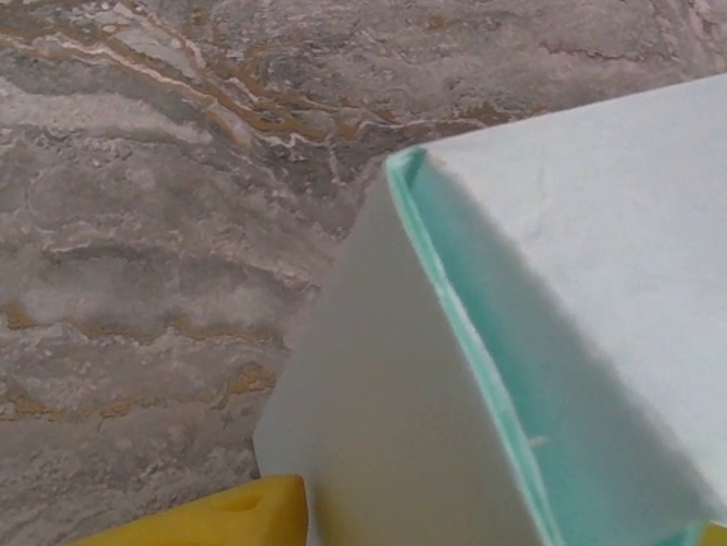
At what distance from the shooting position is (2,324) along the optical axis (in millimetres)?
128

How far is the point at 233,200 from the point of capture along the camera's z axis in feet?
0.514

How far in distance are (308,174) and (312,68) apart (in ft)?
0.121

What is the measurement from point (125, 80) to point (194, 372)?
7.9 centimetres

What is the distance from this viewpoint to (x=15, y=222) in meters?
0.137

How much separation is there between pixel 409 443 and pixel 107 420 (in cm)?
8.9

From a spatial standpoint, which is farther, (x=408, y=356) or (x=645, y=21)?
(x=645, y=21)

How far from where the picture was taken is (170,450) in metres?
0.130

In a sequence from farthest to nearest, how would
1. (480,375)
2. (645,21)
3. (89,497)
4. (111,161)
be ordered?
(645,21) → (111,161) → (89,497) → (480,375)

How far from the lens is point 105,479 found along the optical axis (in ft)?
0.409

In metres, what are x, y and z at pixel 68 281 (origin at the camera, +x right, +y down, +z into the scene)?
(-0.066, 0.002, 0.136)

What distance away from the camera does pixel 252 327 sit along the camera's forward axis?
0.147 metres

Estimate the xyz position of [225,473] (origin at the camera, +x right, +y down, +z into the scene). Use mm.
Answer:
(-31, 45, 133)

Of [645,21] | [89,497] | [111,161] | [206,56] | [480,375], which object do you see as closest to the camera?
[480,375]

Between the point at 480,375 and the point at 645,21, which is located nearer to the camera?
the point at 480,375

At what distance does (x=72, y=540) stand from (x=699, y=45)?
304mm

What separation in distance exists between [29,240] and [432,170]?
0.366ft

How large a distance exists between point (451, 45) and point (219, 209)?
0.106 meters

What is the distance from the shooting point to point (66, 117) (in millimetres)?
149

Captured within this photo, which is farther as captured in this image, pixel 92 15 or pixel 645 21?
pixel 645 21

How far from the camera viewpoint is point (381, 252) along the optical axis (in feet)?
0.213

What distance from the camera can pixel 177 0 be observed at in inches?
6.79

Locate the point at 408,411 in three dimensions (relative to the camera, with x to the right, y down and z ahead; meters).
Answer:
(0.005, 0.015, 0.064)
